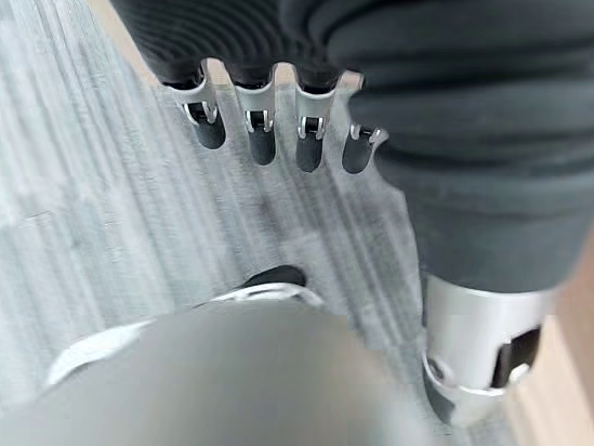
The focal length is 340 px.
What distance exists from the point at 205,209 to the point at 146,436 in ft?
1.71

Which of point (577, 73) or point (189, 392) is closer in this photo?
point (577, 73)

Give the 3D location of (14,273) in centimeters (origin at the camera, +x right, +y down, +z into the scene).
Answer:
(-49.9, 8.9, 58.2)

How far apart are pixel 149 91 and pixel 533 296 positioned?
0.71 m

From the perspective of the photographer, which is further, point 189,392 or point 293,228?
point 293,228

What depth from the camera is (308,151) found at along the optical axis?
0.19m

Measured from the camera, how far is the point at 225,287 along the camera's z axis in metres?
0.61

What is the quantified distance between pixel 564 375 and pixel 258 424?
2.172ft

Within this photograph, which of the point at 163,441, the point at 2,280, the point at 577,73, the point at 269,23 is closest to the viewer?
the point at 577,73

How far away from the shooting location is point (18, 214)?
0.60m

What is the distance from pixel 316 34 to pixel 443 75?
2.3 centimetres

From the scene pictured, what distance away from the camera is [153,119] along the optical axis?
639 millimetres

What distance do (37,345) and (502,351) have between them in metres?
0.73

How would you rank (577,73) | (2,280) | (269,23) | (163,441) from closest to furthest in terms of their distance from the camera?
(577,73) < (269,23) < (163,441) < (2,280)

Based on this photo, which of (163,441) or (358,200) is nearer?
(163,441)

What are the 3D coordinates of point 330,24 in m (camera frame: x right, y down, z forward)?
(0.005, -0.032, 0.057)

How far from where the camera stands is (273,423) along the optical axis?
0.433 feet

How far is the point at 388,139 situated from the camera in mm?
65

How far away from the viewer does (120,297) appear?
23.23 inches

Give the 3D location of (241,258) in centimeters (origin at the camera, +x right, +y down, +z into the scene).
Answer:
(-10.2, 6.4, 61.5)

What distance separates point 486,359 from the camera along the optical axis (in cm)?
6.4

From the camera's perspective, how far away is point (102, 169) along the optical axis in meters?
0.62

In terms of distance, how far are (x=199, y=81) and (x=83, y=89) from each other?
2.126 ft
